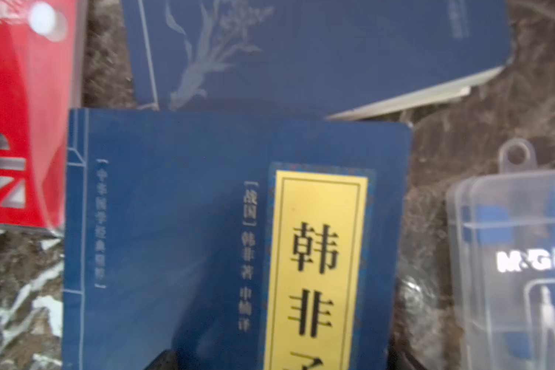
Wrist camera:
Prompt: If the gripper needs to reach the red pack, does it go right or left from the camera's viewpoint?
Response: left

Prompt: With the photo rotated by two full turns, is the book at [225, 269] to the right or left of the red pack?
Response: right

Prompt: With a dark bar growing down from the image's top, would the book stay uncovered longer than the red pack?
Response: yes

